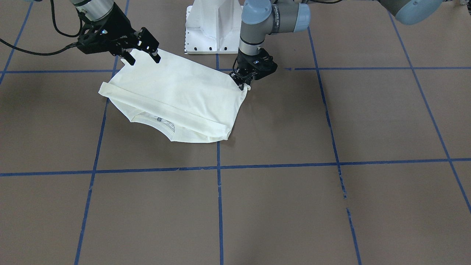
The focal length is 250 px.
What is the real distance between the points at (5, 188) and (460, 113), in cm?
158.7
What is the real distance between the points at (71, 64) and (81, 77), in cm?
7.0
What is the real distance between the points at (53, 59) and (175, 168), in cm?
66.2
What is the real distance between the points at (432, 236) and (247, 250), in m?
0.568
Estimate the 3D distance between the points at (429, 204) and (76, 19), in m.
1.492
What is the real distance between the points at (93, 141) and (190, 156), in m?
0.330
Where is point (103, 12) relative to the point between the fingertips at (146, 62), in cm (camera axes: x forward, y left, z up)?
-16.8, 3.5, 6.3
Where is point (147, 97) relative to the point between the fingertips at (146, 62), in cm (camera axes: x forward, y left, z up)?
18.7, 6.4, -7.4
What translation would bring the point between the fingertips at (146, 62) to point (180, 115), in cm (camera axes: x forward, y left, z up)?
16.5, -6.4, -14.2
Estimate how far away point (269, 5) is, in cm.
66.5
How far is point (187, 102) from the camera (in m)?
0.923
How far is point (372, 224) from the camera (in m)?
0.780
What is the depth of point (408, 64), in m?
1.064
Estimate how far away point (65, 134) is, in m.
0.853
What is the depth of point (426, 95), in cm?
99.8
